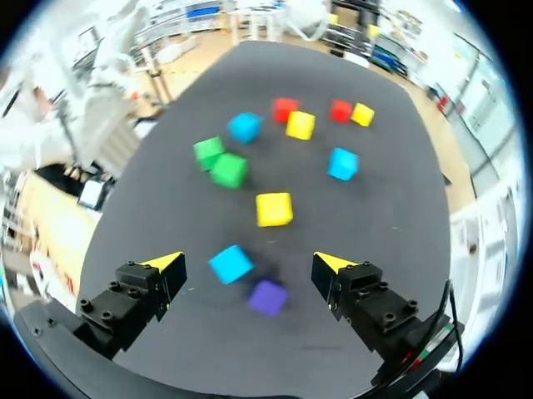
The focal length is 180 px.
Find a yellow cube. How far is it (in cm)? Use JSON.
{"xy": [275, 208], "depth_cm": 18.8}
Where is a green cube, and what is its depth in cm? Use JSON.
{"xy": [208, 150], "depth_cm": 22.2}
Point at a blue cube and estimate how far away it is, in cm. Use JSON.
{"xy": [230, 265], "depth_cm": 16.2}
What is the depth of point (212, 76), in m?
0.359
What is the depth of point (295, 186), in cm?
23.3
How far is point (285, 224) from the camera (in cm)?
21.0
